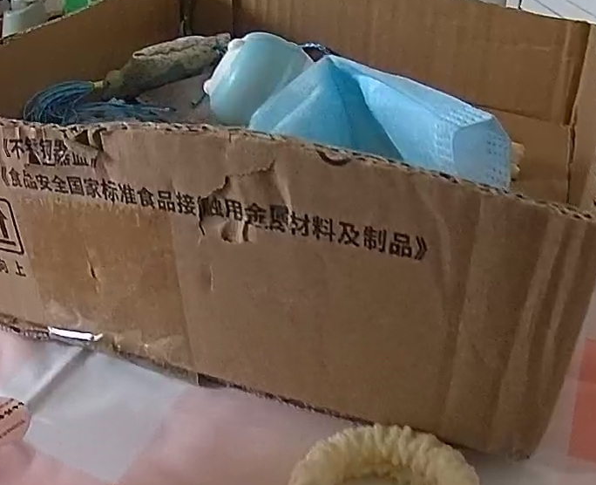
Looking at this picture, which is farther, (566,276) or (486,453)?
(486,453)

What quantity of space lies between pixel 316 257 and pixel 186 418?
0.222 feet

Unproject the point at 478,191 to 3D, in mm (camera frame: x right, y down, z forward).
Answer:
(35, -11, 123)

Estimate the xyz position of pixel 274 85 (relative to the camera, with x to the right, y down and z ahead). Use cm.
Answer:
(-1.0, -6.5, 26.1)

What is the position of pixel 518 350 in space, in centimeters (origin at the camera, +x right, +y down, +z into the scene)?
(4.9, 2.3, 13.6)

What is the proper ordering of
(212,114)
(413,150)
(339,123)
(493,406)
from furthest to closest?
(212,114)
(339,123)
(413,150)
(493,406)

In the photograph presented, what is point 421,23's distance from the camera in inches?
13.75

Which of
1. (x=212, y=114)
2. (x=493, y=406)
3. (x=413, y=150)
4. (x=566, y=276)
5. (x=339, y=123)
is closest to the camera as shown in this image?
(x=566, y=276)

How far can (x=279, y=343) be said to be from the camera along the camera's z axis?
0.164 m

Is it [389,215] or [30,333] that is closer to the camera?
[389,215]

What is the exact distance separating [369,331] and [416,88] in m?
0.079

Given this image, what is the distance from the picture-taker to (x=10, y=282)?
197 millimetres

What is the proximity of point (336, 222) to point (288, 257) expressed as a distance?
1.6cm

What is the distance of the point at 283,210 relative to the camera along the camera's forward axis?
0.144 meters

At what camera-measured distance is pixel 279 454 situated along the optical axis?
168mm

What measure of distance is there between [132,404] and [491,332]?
4.19 inches

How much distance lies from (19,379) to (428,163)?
142mm

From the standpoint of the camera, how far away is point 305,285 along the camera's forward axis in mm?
151

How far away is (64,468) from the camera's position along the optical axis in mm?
164

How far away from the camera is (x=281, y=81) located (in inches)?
10.27

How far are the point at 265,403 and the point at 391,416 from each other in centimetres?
3.9

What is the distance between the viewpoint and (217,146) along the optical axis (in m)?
0.141

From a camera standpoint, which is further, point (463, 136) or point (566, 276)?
point (463, 136)
